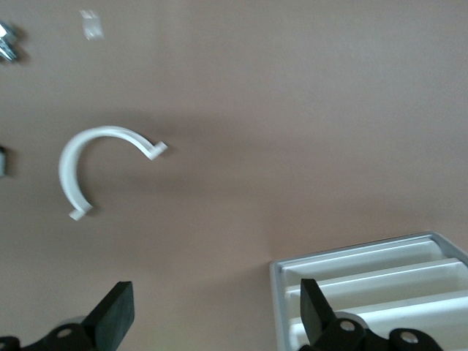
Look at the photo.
Query: In the wrist camera image, what side-to-side and up-down translation aligns the tool tip with the white curved plastic strip? (Unit: cm) Tell me briefly.
Result: 24.1 cm left and 8.5 cm up, roughly.
Query: How far is it, along the gripper's heading, from the fingertips to the white curved plastic strip? (Unit: cm) Tell me briefly.
Result: 27.9 cm along the approach axis.
